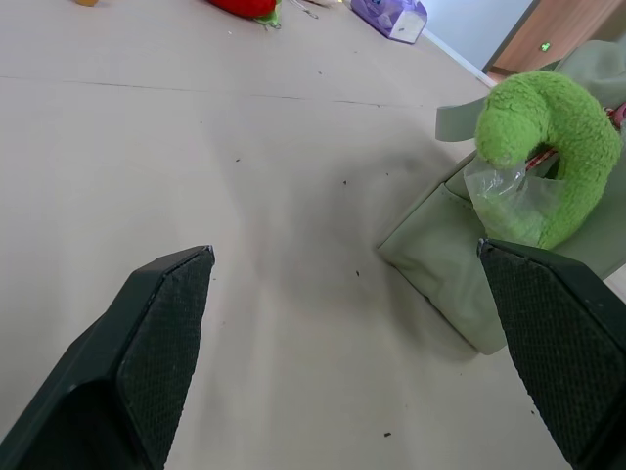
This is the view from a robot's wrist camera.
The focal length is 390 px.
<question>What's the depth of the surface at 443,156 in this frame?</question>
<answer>41.6 centimetres.</answer>
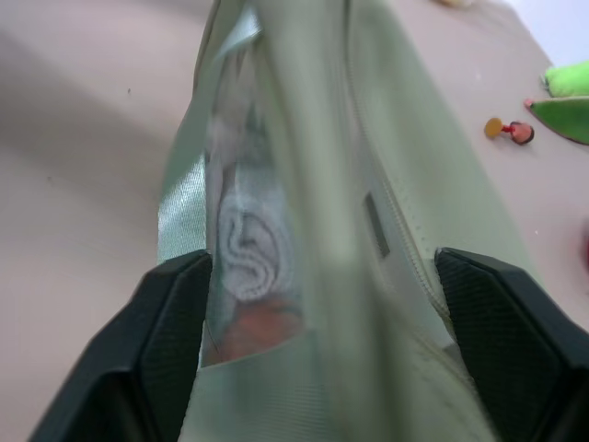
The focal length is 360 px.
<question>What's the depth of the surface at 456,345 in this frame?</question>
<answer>8.8 centimetres.</answer>
